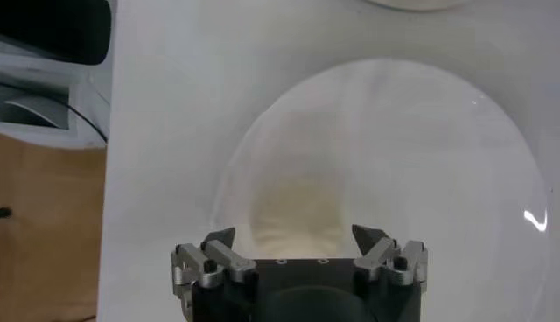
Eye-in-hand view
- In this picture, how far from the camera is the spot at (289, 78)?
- roughly 26.4 cm
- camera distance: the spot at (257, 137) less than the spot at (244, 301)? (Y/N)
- N
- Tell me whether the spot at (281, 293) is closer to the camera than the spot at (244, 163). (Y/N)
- Y
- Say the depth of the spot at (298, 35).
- roughly 26.4 cm
